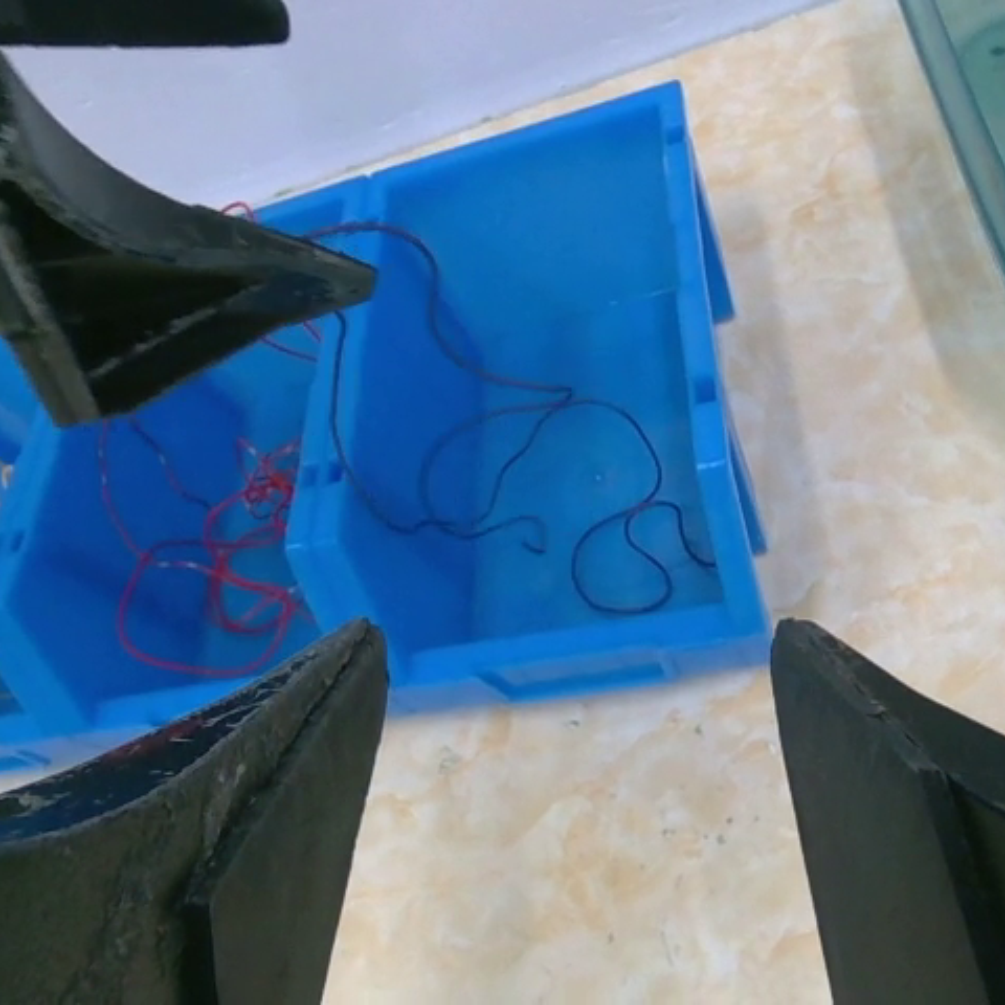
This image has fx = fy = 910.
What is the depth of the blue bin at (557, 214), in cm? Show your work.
Physical size ≈ 24.7 cm
Edge pixels: (472, 145), (546, 697)
Apparent size = √((546 − 472)² + (697 − 145)²) = 557 px
Depth = focal length × physical size ÷ apparent size = 910 × 24.7 ÷ 557 = 40.4 cm
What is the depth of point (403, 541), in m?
0.368
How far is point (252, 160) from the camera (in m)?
0.663
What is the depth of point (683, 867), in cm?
33.8
